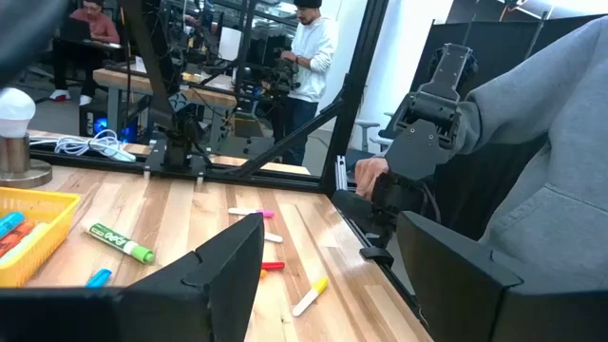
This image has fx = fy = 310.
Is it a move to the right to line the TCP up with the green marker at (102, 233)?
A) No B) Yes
A

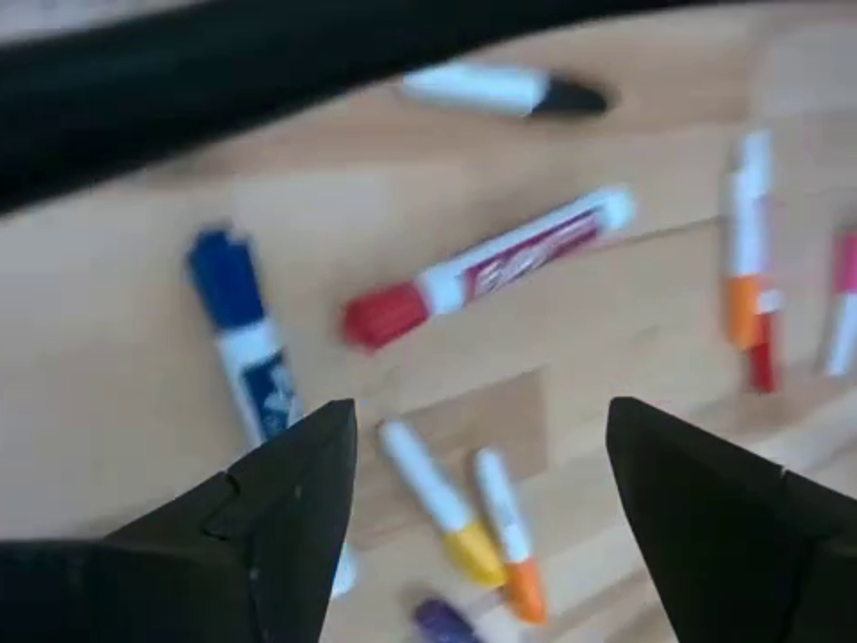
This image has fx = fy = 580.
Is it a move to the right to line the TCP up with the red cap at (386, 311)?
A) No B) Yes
A

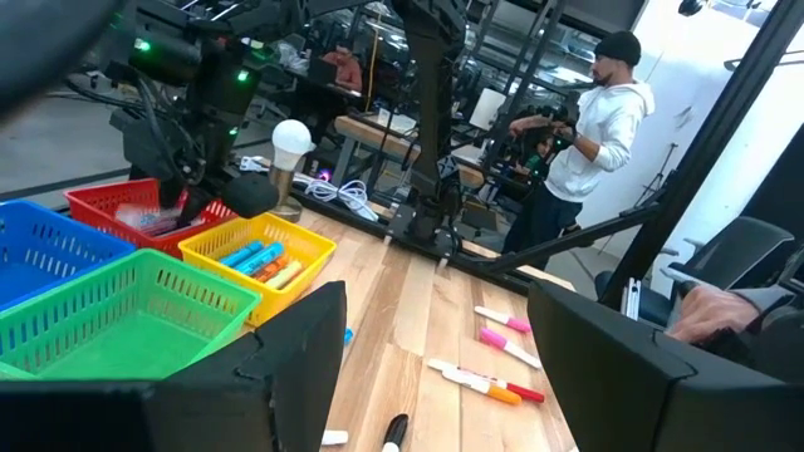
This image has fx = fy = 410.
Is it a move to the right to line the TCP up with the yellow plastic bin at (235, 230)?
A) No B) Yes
A

